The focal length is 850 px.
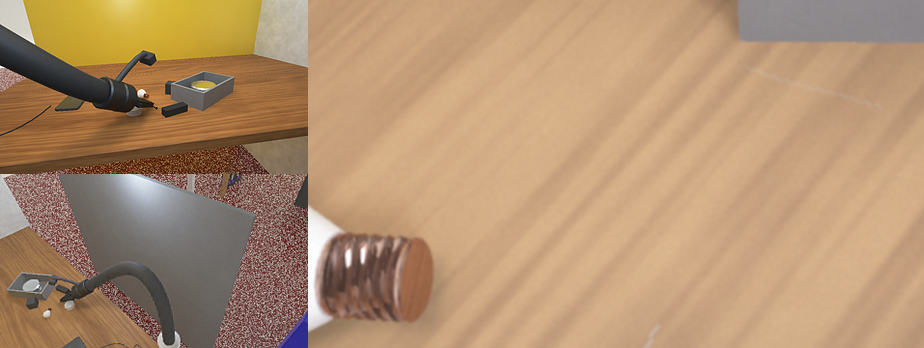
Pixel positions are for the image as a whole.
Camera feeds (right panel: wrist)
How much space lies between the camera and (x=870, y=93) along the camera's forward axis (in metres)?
0.15

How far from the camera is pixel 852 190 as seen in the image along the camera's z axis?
0.15 metres

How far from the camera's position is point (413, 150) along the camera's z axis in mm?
165

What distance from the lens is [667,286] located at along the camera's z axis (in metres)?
0.15

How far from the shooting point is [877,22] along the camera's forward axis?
0.15m

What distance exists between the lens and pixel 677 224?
150 mm

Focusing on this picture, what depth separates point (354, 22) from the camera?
0.595ft
